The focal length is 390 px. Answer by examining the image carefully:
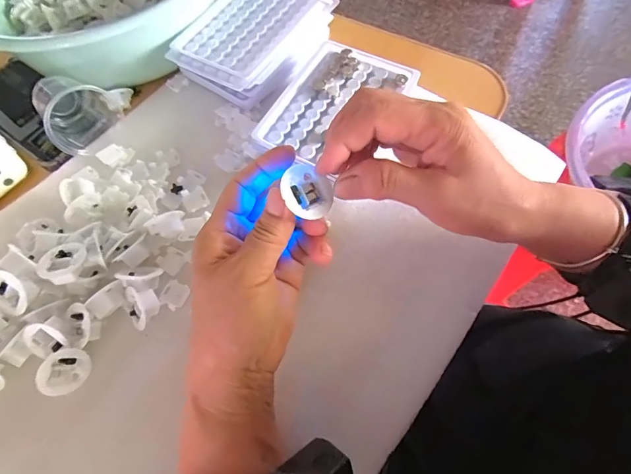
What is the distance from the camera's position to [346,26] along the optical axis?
45.5cm

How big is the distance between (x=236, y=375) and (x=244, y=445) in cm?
3.7

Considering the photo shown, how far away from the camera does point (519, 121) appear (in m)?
1.248

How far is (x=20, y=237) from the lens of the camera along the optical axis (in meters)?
0.321

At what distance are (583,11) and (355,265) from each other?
68.50 inches

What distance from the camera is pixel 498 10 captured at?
4.927 ft

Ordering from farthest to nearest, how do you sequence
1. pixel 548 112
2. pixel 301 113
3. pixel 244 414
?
pixel 548 112, pixel 301 113, pixel 244 414

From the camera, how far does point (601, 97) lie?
57.6 centimetres

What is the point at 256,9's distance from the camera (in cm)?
37.9

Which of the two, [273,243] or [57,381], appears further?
[57,381]

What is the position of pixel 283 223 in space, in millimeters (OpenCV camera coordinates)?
(-18, -8, 222)

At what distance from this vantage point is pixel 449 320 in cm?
29.4

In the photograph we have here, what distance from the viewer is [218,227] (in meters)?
0.230

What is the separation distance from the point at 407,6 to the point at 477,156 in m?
1.618

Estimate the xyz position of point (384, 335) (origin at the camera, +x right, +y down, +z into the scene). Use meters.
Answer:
(0.051, 0.072, 0.288)

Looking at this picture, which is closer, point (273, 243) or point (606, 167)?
point (273, 243)

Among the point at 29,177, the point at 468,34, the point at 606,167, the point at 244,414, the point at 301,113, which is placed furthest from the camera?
the point at 468,34

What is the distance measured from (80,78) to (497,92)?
415 mm

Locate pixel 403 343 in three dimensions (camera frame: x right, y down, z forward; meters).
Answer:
(0.065, 0.078, 0.287)

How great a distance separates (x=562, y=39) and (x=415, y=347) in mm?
1571

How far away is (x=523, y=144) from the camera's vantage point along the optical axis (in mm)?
350

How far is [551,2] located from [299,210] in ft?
5.785

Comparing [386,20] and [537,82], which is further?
[386,20]
